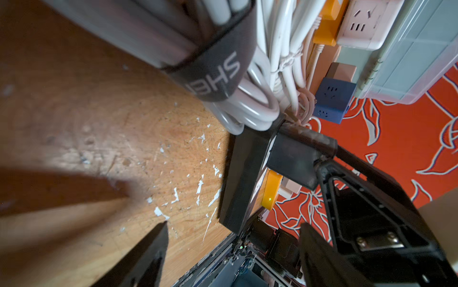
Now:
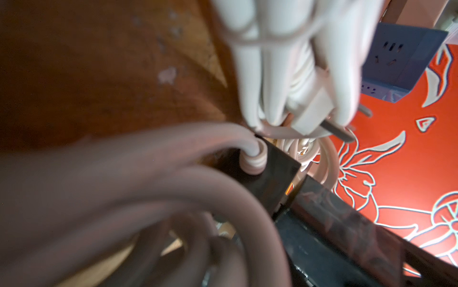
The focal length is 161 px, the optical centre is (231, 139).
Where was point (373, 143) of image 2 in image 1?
hidden
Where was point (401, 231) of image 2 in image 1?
hidden
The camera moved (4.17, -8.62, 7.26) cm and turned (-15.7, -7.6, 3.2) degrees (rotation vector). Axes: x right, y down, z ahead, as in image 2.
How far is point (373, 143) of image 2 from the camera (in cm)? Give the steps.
In image 1: hidden, so can't triangulate
Depth by eye ≈ 50.8 cm
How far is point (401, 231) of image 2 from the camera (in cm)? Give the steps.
In image 1: hidden, so can't triangulate
Depth by eye ≈ 50.1 cm
